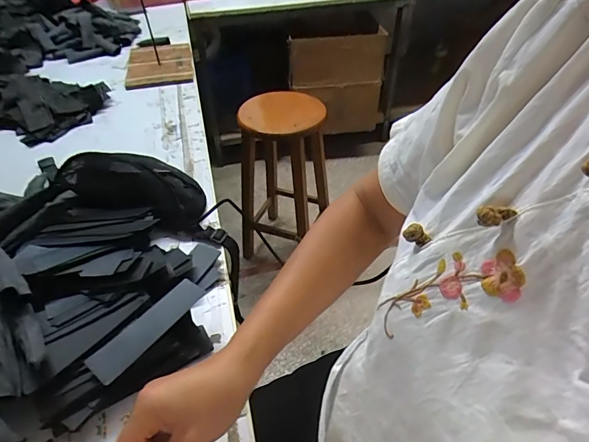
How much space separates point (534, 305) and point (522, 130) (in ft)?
0.323

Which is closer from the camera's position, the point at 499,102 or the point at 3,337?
the point at 499,102

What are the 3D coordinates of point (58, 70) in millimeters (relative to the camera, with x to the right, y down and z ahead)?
(-650, -415, 1103)

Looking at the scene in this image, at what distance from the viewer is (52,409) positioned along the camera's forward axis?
428 mm

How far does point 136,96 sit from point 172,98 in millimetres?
86

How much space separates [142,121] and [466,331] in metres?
0.885

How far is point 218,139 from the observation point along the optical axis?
1994mm

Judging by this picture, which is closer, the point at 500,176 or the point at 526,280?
the point at 526,280

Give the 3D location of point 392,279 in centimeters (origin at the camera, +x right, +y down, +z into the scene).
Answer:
(6.6, 3.9, 26.9)

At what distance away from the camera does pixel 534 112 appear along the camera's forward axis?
22.6cm

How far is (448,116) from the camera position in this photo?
28.6 cm

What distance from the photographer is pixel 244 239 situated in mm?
1622

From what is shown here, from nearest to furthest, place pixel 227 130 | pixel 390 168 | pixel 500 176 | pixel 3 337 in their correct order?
pixel 500 176, pixel 390 168, pixel 3 337, pixel 227 130

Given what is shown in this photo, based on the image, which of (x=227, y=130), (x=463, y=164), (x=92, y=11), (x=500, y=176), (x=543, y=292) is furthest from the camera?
(x=227, y=130)

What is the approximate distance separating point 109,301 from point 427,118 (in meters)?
0.426

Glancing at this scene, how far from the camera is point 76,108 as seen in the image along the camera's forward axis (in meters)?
0.917

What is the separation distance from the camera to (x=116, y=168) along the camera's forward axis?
0.697m

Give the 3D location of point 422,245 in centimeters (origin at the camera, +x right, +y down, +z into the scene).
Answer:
(8.2, 1.6, 25.9)

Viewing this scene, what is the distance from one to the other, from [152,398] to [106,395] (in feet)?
0.584

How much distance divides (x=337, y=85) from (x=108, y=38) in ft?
3.214

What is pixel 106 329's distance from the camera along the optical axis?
19.14 inches

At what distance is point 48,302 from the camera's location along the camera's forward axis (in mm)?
504

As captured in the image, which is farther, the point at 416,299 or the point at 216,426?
the point at 216,426
